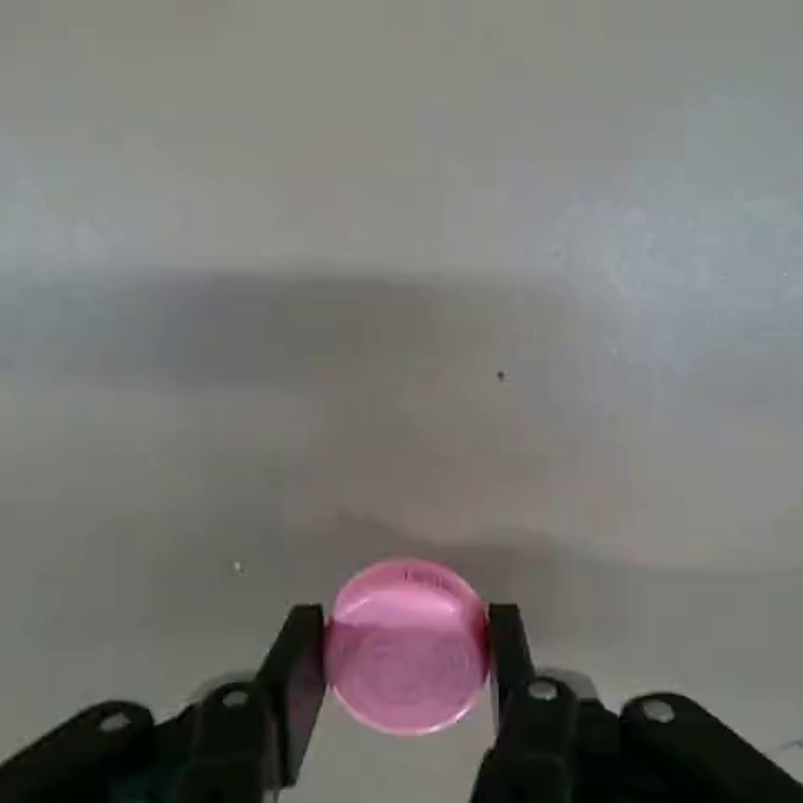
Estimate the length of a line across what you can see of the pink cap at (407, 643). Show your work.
Physical size ≈ 4.0 cm
Opposite edges: (407, 559), (407, 735)
Apparent size = 735 − 559 = 176 px
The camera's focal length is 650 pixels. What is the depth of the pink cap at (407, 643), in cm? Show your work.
Depth = focal length × physical size / apparent size = 650 × 4.0 / 176 = 14.8 cm
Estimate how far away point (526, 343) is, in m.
0.181
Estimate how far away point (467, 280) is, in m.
0.180
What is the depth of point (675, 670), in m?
0.194
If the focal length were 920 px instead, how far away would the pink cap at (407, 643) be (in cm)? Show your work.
Depth = focal length × physical size / apparent size = 920 × 4.0 / 176 = 20.9 cm
